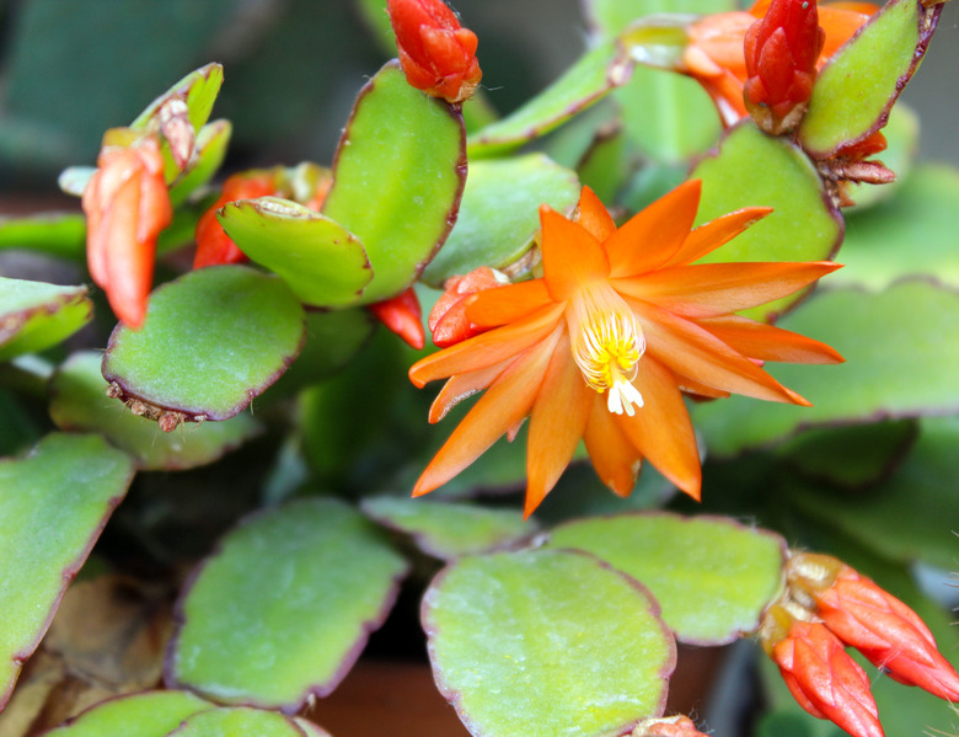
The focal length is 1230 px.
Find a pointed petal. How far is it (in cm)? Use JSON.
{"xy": [722, 286], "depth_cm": 15.4}
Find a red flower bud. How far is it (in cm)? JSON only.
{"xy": [127, 224], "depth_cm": 14.0}
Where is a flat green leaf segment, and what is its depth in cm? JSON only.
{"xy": [397, 180], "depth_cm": 16.8}
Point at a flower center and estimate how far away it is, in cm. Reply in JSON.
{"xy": [606, 345], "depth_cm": 15.7}
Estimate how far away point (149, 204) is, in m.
0.142
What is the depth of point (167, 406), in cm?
15.3
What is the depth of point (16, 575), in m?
0.161
